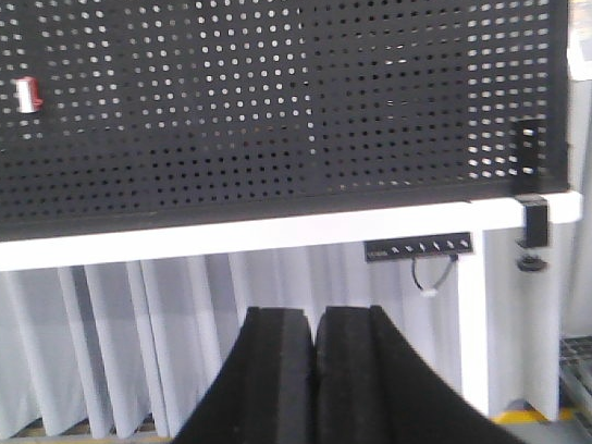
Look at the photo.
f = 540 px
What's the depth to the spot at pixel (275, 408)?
Maybe 8.2 cm.
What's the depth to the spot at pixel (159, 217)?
Maybe 69.4 cm.
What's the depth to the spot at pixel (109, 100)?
Maybe 64.8 cm.
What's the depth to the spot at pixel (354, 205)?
Maybe 68.0 cm.
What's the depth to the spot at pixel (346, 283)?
Maybe 143.5 cm.
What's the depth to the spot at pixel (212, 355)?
Maybe 149.7 cm.
